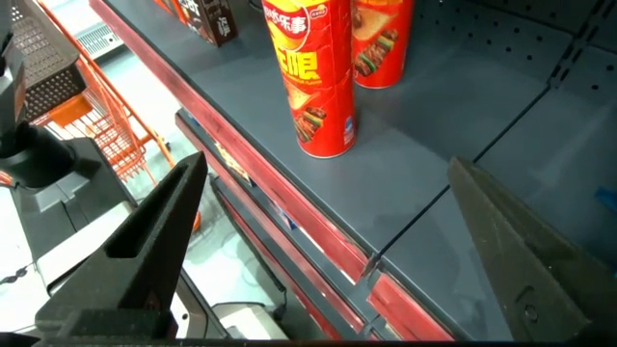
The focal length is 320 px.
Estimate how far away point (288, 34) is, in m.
0.22
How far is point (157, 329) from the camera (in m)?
0.06
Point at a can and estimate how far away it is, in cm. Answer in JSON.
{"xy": [309, 23], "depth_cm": 21.0}
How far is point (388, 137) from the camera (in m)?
0.35
